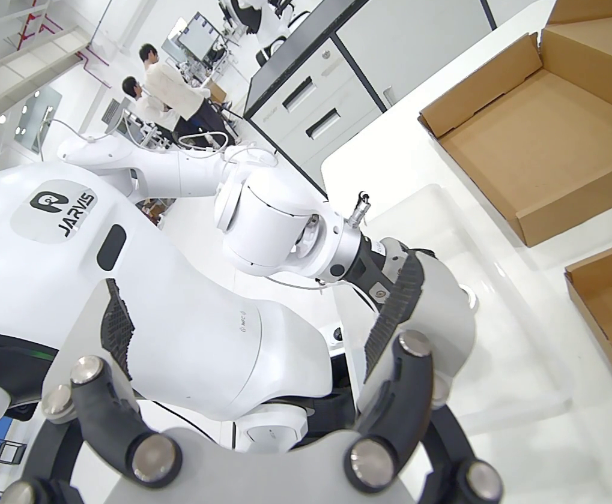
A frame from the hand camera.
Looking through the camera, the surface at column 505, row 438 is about 31.1 cm away.
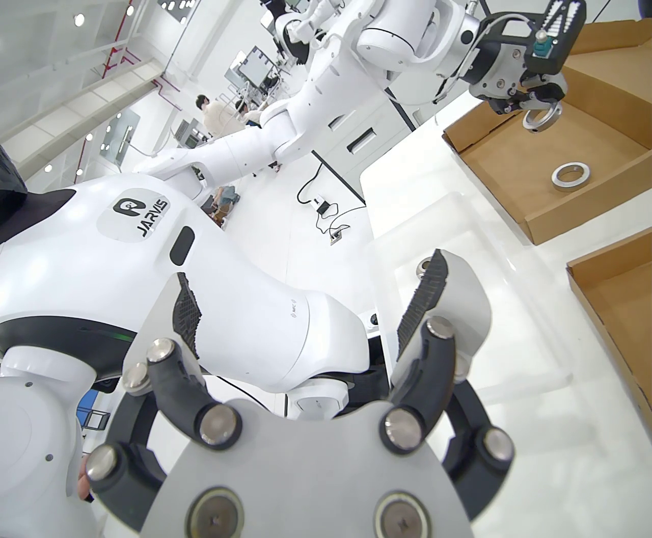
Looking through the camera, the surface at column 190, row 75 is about 492.3 cm away.
